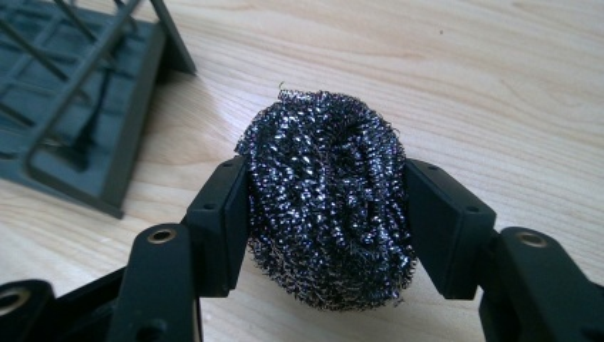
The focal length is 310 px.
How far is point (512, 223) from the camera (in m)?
0.144
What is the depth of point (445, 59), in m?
0.181
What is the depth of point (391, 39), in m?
0.189
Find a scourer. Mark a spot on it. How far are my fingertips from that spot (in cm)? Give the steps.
Where the fingertips would meet: at (325, 188), depth ≈ 11.2 cm
Scourer: at (319, 146), depth ≈ 9.8 cm
Forward = object depth - fingertip depth = 9.8 - 11.2 = -1.4 cm
Right of the fingertips ≈ -0.3 cm
Down from the fingertips ≈ -1.4 cm
Straight-line distance = √(forward² + right² + down²) = √((-1.4)² + (-0.3)² + (-1.4)²) = 2.0 cm
